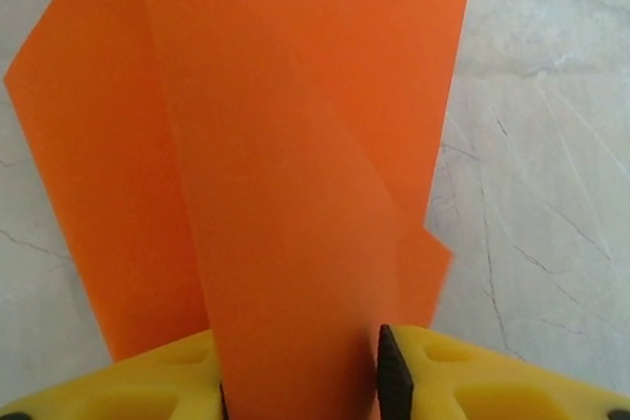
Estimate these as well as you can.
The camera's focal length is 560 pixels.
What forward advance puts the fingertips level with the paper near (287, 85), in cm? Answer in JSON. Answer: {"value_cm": 1.2}
